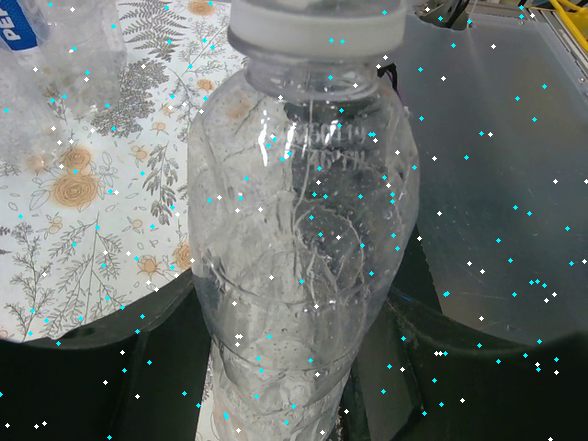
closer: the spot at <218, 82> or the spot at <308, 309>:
The spot at <308, 309>.
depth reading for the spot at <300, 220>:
6.9cm.
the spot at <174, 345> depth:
9.1cm.
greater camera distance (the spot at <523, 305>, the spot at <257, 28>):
The spot at <523, 305>.
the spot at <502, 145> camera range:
51.8cm.
